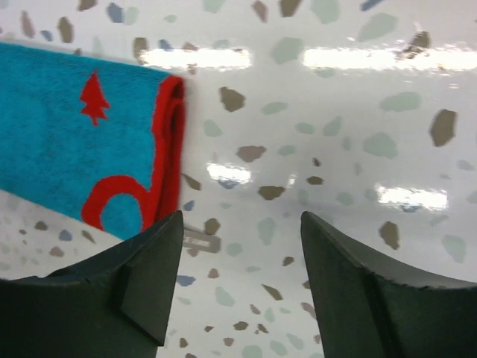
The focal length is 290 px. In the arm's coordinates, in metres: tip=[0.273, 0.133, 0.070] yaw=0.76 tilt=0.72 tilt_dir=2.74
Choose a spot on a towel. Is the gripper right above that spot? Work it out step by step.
Towel: pixel (92, 127)
Where the gripper would land: (271, 190)
Error right in the picture ≈ -0.140 m
Error up in the picture ≈ 0.043 m
Picture right, in the arm's axes = (cos(yaw), sin(yaw)) = (cos(0.76), sin(0.76)) = (0.725, 0.689)
Picture up, in the arm's axes = (-sin(yaw), cos(yaw)) = (-0.689, 0.725)
Move = error right · picture right + error up · picture up = -0.140 · (0.725, 0.689) + 0.043 · (-0.689, 0.725) = (-0.131, -0.065) m
Goal = tip + move = (0.273, 0.133) + (-0.131, -0.065) = (0.142, 0.068) m
Length of the move = √((-0.131)² + (-0.065)²) = 0.146 m
Lined up (within 0.02 m)? 0.146 ≥ 0.02, so no
